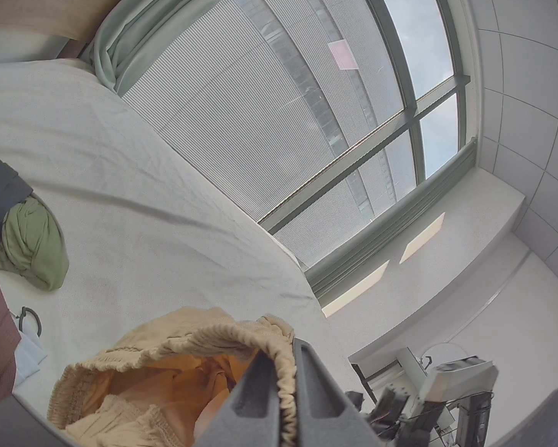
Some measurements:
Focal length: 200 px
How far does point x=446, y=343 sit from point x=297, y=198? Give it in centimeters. Roughly 244.8 cm in a straight line.
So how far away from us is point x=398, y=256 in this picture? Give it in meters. 1.995 m or so.
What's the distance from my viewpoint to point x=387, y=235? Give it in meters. Depth: 2.001 m.
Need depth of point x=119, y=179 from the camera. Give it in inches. Approximately 17.1 in.
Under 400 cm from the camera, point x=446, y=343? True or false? true
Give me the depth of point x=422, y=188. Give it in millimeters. It's roughly 1809 mm from the lens.
